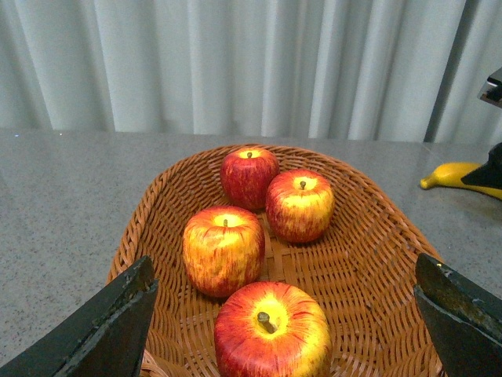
The gripper's remaining advance to be level with the apple basket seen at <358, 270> is 0.14 m.
Straight-line range from the fingertips to the round red-streaked apple seen at <271, 327>: 0.09 m.
In the wrist camera image, the vertical offset of the apple basket from the gripper's pointing line is 0.14 m down.
To be in line with the apple basket, the fingertips should slide 0.09 m to the right.
